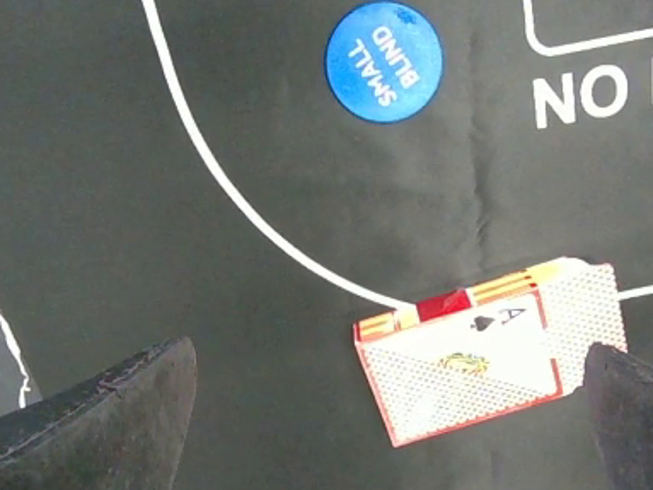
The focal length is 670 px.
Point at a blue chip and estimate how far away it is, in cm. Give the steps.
Location: (384, 52)
Endpoints: (384, 2), (384, 122)
Apparent span = 122 - 2 = 120 px
True span: about 4.8 cm
Distance from the camera = focal length * true span / apparent span = 670 * 4.8 / 120 = 26.8 cm
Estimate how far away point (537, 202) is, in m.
0.32
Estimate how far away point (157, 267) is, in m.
0.31
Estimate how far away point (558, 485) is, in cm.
39.1
